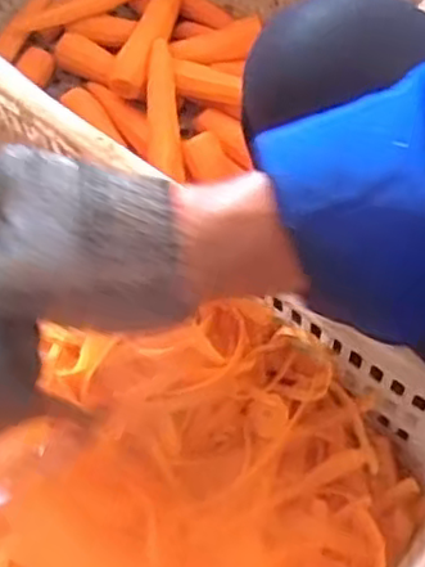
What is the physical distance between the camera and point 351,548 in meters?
0.642

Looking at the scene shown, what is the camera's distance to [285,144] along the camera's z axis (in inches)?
13.66

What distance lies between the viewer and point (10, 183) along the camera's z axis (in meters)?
0.313

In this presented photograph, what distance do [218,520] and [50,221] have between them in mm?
389

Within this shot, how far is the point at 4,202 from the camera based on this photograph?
310 mm

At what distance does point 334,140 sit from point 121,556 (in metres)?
0.399

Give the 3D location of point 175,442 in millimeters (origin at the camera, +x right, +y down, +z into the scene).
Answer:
(-27, 114, 617)

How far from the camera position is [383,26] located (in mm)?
444

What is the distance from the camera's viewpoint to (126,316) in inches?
12.39

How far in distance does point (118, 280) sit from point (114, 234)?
1.8cm

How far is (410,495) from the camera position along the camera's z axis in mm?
650

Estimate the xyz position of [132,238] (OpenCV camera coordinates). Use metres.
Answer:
(-0.031, -0.018, 0.310)

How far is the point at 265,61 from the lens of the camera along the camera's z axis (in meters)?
0.459

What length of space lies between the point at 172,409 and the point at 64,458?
8.9cm

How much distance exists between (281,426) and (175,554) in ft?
0.395

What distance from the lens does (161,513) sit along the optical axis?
2.063ft

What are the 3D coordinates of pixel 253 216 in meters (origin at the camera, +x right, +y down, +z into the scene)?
(0.017, -0.028, 0.327)
